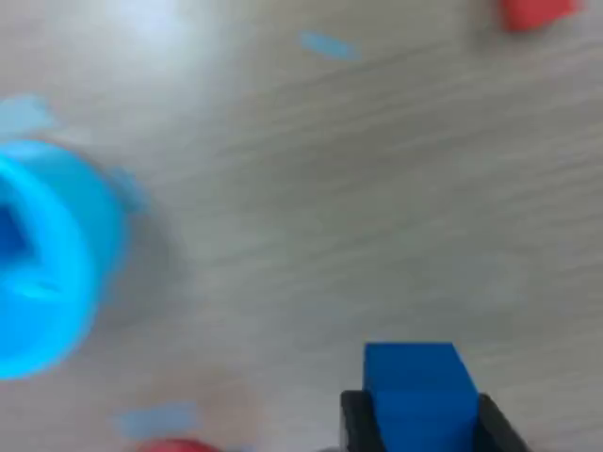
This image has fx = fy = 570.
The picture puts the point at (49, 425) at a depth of 334 millimetres.
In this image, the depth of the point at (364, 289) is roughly 306 millimetres.
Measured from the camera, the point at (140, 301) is 312 millimetres away.
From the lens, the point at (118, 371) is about 324 millimetres away.
